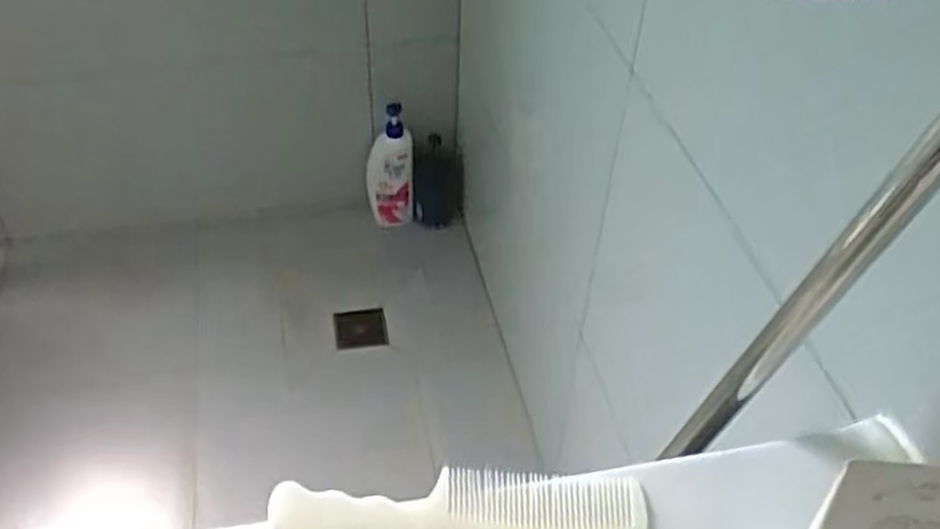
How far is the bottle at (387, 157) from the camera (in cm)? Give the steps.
Edges: (390, 102), (389, 227)
Real span ≈ 25.5 cm
Span in pixels = √((390 − 389)² + (227 − 102)²) = 125 px
Focal length ≈ 850 px
Distance from the camera = focal length × real span / span in pixels = 850 × 25.5 / 125 = 173.4 cm
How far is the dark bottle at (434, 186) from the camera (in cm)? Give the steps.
Edges: (437, 133), (437, 228)
Real span ≈ 19.3 cm
Span in pixels = 228 − 133 = 95 px
Distance from the camera = focal length × real span / span in pixels = 850 × 19.3 / 95 = 172.7 cm
